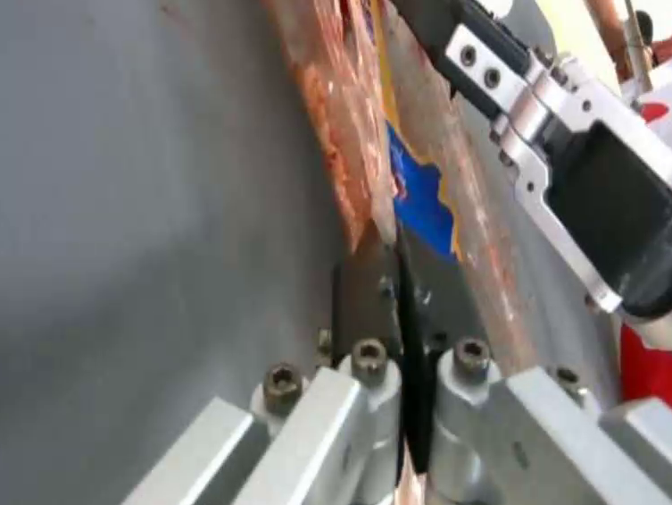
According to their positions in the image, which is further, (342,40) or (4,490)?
(342,40)

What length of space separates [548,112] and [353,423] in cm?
9.8

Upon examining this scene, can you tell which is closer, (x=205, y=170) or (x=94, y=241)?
(x=94, y=241)

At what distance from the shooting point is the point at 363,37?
0.466 feet

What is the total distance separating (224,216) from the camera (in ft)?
0.42

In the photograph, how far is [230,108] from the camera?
0.448 ft

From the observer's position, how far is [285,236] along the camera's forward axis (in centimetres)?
14.1

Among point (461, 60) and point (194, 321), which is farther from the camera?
point (461, 60)

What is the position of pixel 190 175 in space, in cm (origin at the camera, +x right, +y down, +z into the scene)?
(-4.0, -1.6, 12.2)

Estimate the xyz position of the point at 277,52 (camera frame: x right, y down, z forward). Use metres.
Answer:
(-0.021, -0.054, 0.157)

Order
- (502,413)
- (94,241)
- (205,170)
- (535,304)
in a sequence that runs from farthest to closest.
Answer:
(535,304)
(205,170)
(94,241)
(502,413)

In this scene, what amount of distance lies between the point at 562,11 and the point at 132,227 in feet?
2.07

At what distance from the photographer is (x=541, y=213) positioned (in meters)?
0.14

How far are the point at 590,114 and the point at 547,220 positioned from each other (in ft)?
0.09

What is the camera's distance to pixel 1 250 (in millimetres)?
89

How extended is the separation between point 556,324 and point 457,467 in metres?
0.23

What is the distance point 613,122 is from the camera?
0.406 ft

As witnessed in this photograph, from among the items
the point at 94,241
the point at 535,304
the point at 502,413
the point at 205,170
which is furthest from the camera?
the point at 535,304

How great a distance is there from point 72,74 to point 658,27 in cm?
190.2

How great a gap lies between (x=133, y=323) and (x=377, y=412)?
5.9 cm

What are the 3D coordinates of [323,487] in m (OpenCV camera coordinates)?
(-0.002, 0.029, 0.072)

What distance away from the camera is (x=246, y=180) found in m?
0.14

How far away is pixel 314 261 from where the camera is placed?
5.82 inches
